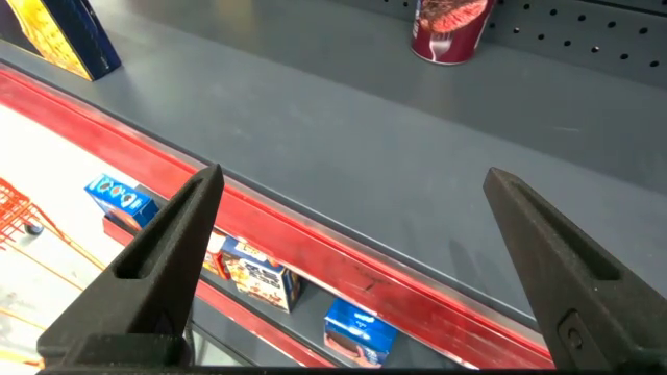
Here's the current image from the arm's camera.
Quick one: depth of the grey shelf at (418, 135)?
Around 0.311m
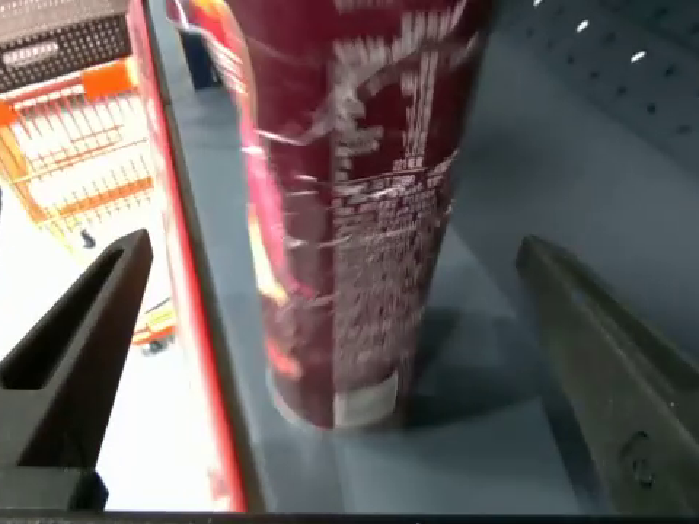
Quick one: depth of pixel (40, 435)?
Around 0.064m
